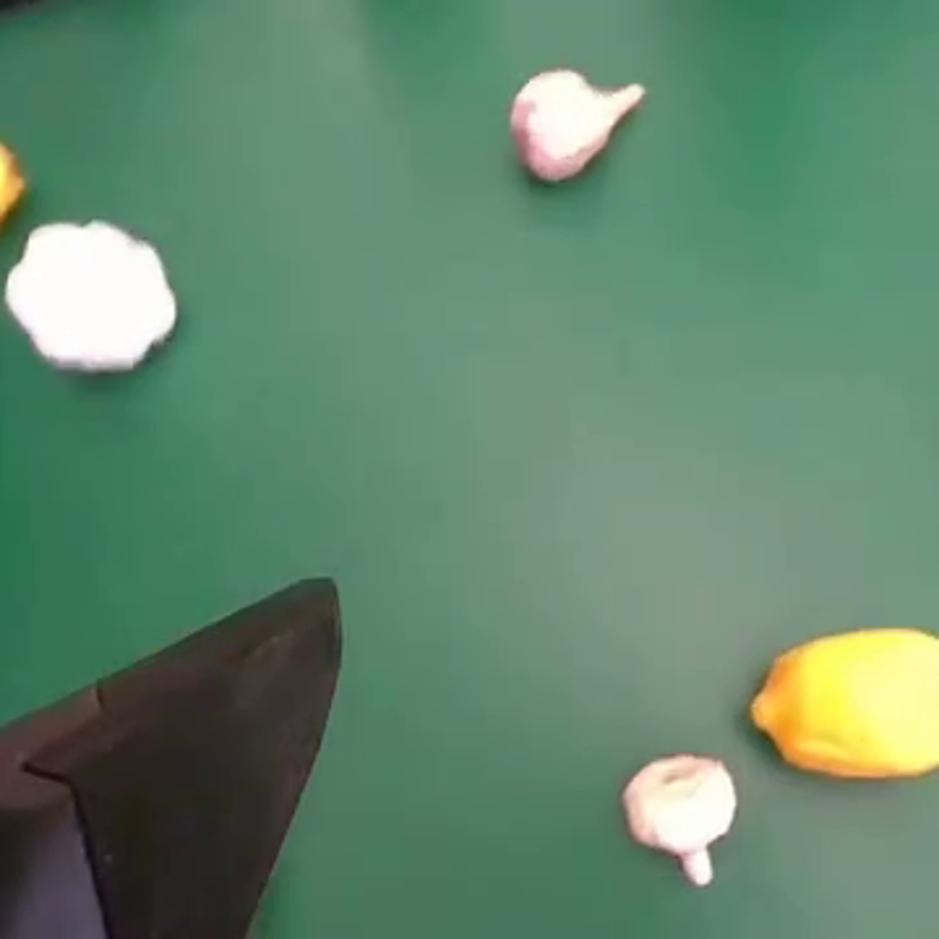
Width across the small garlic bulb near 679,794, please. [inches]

1.4 inches.

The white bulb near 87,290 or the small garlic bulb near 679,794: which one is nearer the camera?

The small garlic bulb.

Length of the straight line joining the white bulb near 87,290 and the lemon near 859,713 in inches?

12.7 inches.

